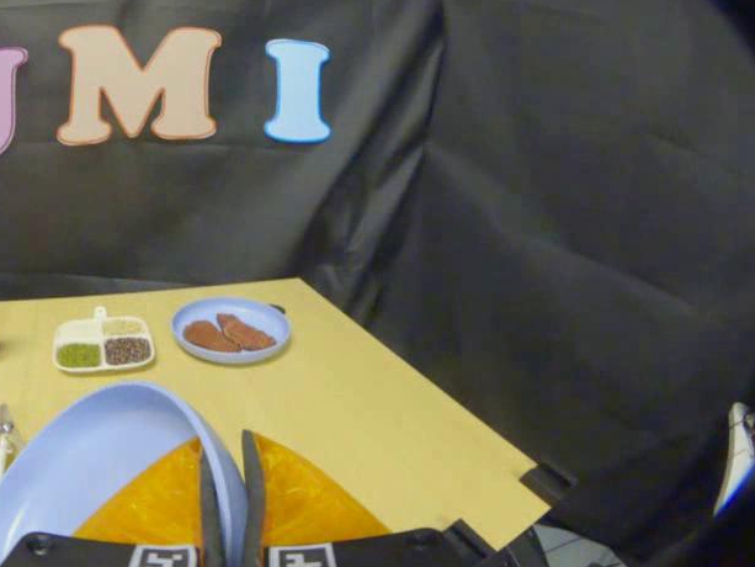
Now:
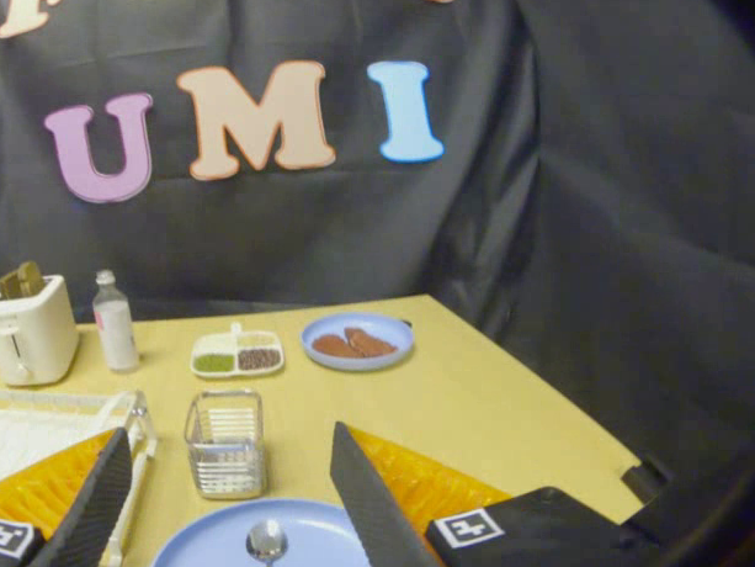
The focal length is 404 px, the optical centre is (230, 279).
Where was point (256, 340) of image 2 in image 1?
[123, 328]
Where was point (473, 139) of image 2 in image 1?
[363, 126]
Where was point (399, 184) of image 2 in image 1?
[279, 164]
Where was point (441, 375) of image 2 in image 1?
[321, 370]
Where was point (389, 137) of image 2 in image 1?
[276, 115]
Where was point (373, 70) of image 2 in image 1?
[273, 47]
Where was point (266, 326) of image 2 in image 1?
[133, 310]
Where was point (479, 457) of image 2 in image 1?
[369, 460]
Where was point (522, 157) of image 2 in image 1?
[408, 147]
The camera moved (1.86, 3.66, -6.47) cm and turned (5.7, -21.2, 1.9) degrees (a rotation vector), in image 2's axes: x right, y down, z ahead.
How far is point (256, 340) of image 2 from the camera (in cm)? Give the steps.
Same point in image 1: (123, 328)
Lens distortion: too large to triangulate
Estimated depth ≈ 74.2 cm
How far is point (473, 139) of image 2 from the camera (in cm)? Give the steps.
Same point in image 1: (363, 126)
Lens distortion: too large to triangulate
Estimated depth ≈ 87.2 cm
